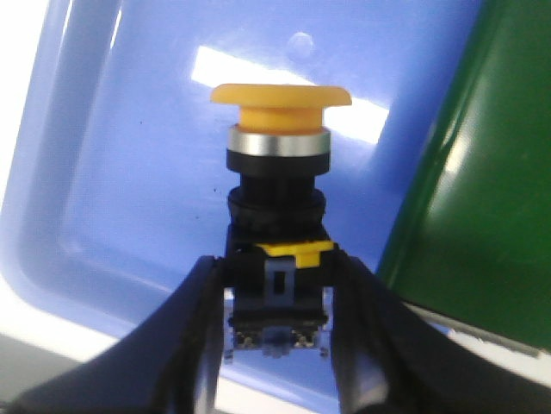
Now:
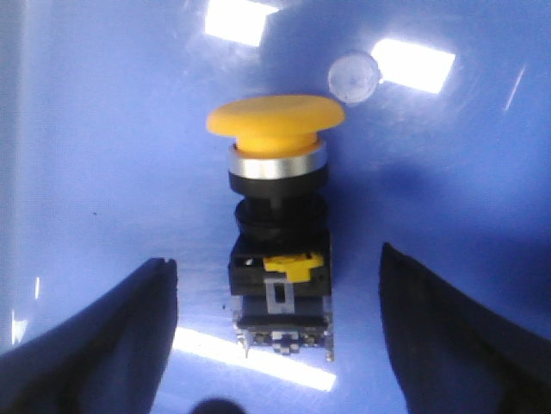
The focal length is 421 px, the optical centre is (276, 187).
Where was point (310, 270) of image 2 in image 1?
moved
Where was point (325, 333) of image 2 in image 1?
moved
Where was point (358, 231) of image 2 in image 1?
hidden
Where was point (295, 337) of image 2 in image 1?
moved
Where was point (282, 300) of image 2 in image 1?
moved
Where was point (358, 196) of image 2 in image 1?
hidden
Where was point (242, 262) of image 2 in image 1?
moved
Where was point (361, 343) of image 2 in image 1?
hidden
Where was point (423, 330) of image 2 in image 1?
on the gripper
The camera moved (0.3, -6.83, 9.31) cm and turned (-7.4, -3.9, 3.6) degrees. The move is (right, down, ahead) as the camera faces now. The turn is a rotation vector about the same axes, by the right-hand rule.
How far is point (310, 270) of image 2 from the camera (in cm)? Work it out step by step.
In image 1: it moved, so can't triangulate
Estimated depth ≈ 11.4 cm
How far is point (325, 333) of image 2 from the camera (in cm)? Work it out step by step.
In image 1: it moved, so can't triangulate
Estimated depth ≈ 12.6 cm
